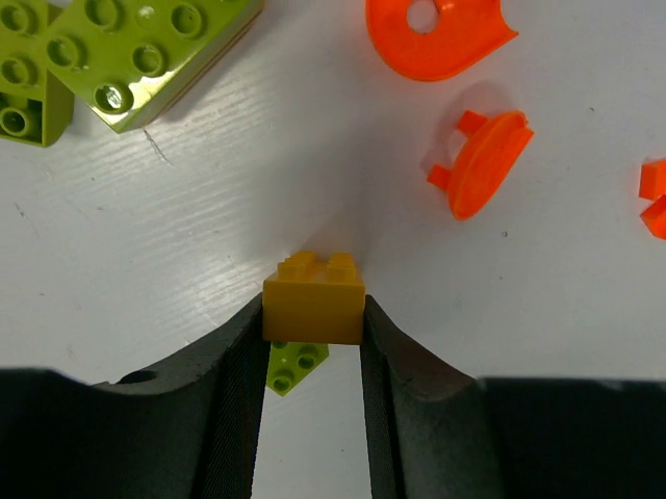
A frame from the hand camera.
**Question:** Is the Euclidean distance from the gripper fingertips to the lime-green studded brick at (35, 103) greater than 260 millimeters? Return JSON.
**Answer:** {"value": false}

**Question:** Compared with the lime-green studded brick at (35, 103), is the yellow brick at (313, 298) further right or left in the photo? Return JSON.
**Answer:** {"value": "right"}

**Question:** Tell me whether the yellow brick at (313, 298) needs to go down or up in the image to reach the lime-green studded brick at (35, 103). Return JSON.
**Answer:** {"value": "up"}

